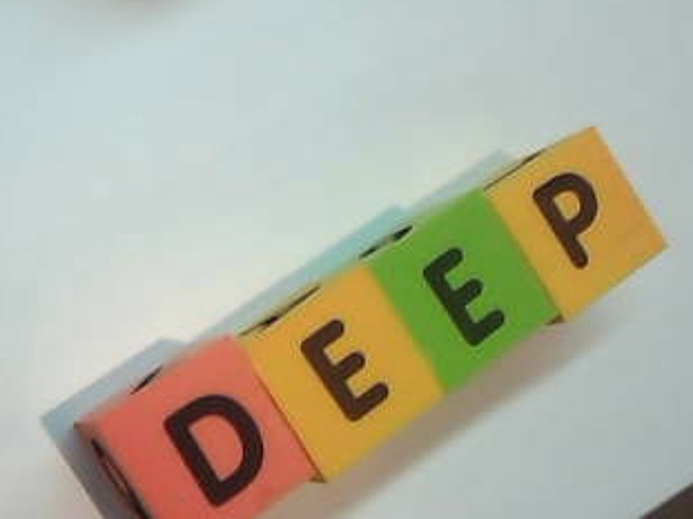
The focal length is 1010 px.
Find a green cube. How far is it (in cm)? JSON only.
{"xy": [460, 281], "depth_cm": 33.2}
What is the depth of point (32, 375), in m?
0.343
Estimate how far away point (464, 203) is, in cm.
33.6
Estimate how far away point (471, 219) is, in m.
0.336
